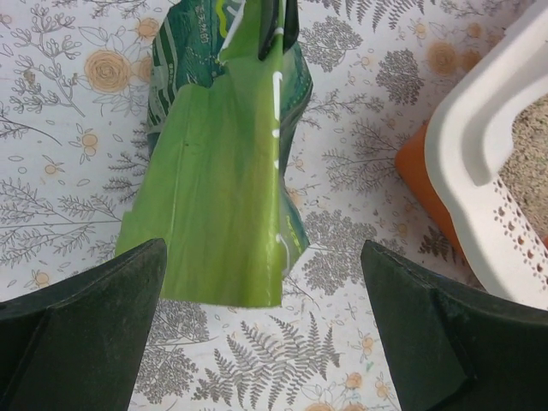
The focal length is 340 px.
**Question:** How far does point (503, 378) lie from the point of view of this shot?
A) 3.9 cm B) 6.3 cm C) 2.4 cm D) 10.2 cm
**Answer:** B) 6.3 cm

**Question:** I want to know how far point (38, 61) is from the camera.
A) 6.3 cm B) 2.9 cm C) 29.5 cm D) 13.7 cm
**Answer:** C) 29.5 cm

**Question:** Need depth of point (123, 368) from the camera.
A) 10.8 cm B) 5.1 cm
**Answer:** A) 10.8 cm

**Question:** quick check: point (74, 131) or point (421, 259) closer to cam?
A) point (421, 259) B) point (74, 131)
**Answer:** B) point (74, 131)

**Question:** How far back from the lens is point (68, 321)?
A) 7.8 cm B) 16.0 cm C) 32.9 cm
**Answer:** A) 7.8 cm

